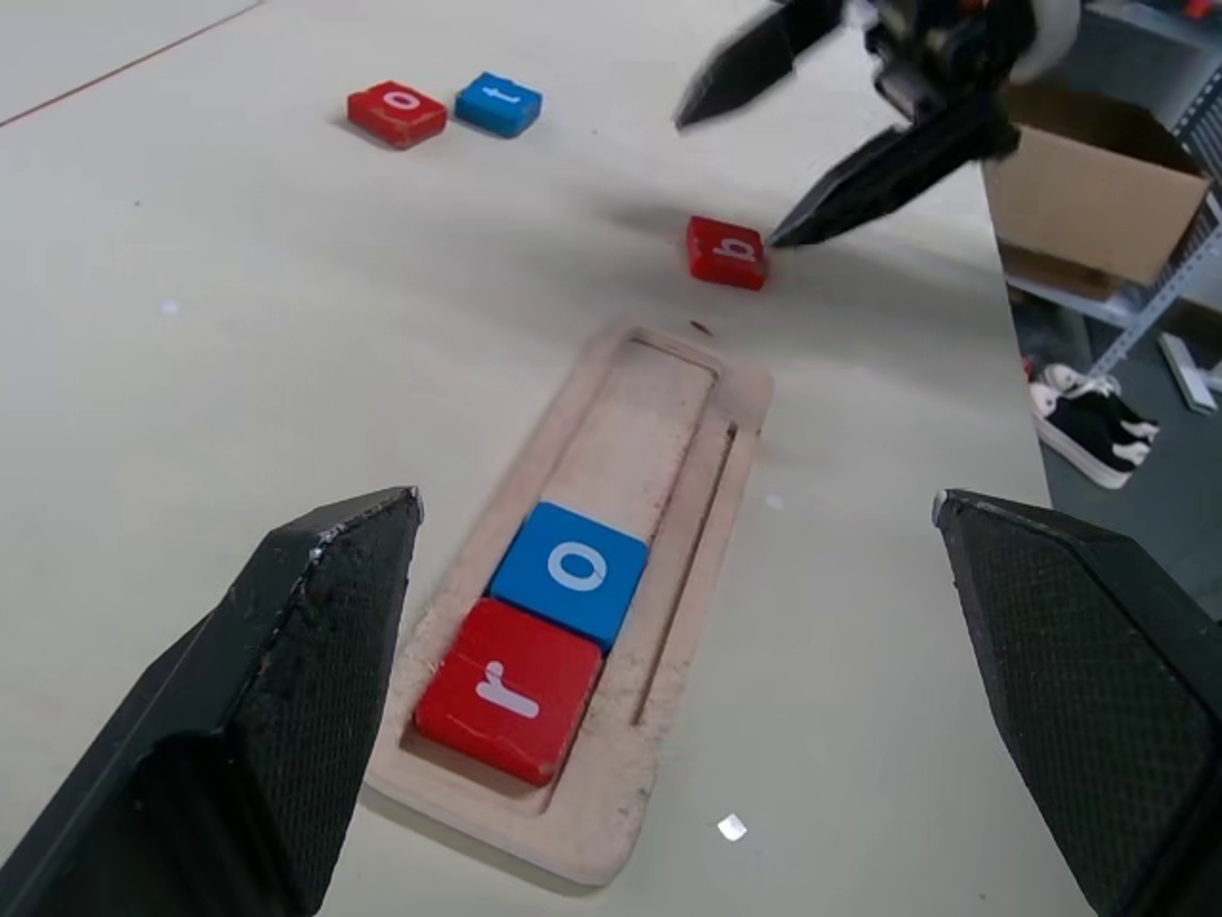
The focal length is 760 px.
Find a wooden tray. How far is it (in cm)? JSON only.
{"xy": [642, 444], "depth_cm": 21.9}
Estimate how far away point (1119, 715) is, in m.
0.067
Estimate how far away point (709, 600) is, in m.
0.188
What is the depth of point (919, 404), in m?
0.270
